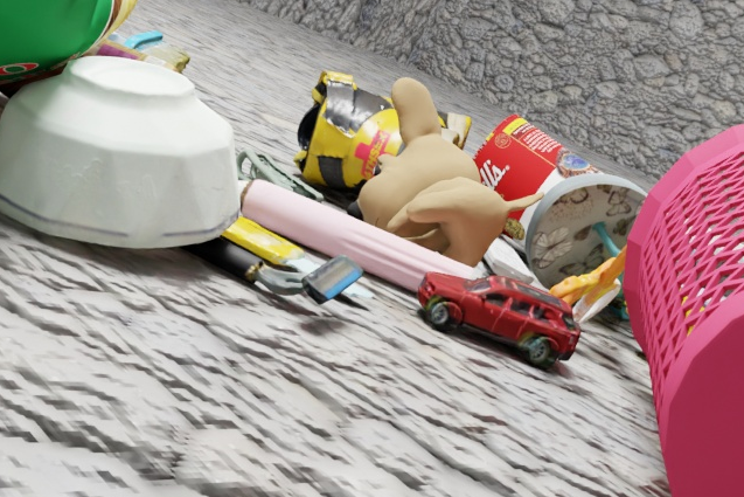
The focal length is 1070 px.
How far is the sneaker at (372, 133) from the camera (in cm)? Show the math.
Edges: (312, 96), (463, 148)
Actual span across the view ≈ 12.8 cm
Span in pixels = √((463 - 312)² + (148 - 96)²) = 160 px
Depth = focal length × actual span / span in pixels = 1070 × 12.8 / 160 = 85.6 cm
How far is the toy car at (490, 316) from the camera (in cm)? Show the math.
Edges: (420, 283), (578, 342)
Actual span across the view ≈ 9.1 cm
Span in pixels = √((578 - 420)² + (342 - 283)²) = 169 px
Depth = focal length × actual span / span in pixels = 1070 × 9.1 / 169 = 57.6 cm
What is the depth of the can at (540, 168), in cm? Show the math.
Edges: (506, 234), (588, 161)
Actual span across the view ≈ 8.7 cm
Span in pixels = √((588 - 506)² + (234 - 161)²) = 110 px
Depth = focal length × actual span / span in pixels = 1070 × 8.7 / 110 = 84.6 cm
